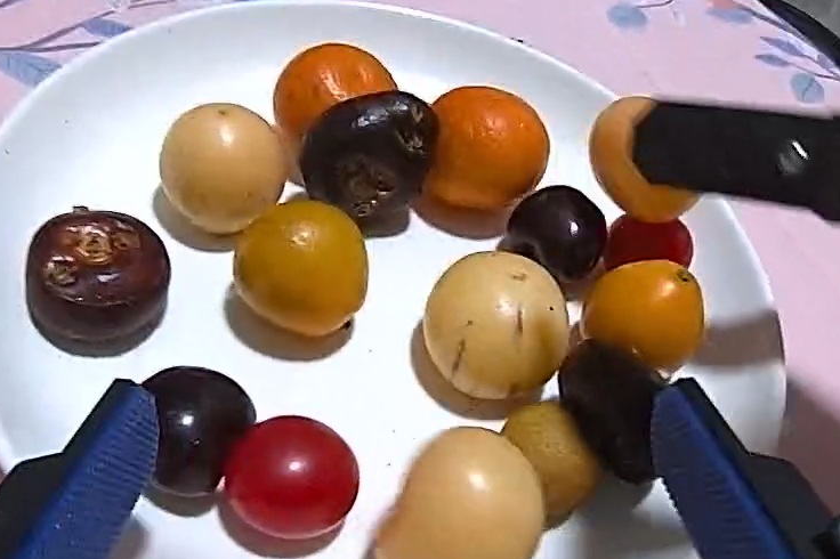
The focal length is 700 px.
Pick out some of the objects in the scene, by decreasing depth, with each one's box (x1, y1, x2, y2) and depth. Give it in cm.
red cherry tomato: [603, 216, 694, 269], 22.2 cm
dark purple fruit: [502, 185, 608, 283], 22.1 cm
dark purple fruit: [299, 90, 439, 227], 21.3 cm
pale yellow round fruit: [160, 103, 288, 235], 20.2 cm
pale yellow round fruit: [422, 251, 570, 399], 17.9 cm
dark purple fruit: [26, 206, 171, 354], 17.0 cm
dark purple fruit: [558, 340, 664, 484], 16.0 cm
dark purple fruit: [144, 366, 257, 496], 14.6 cm
red cherry tomato: [224, 415, 360, 541], 14.1 cm

